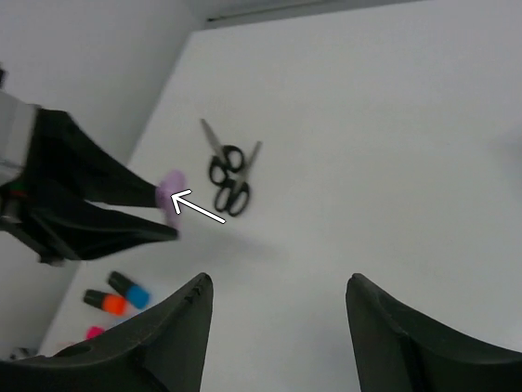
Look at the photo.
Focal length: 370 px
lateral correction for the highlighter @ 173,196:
0.07 m to the left.
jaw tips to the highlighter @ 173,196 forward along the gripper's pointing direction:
0.10 m.
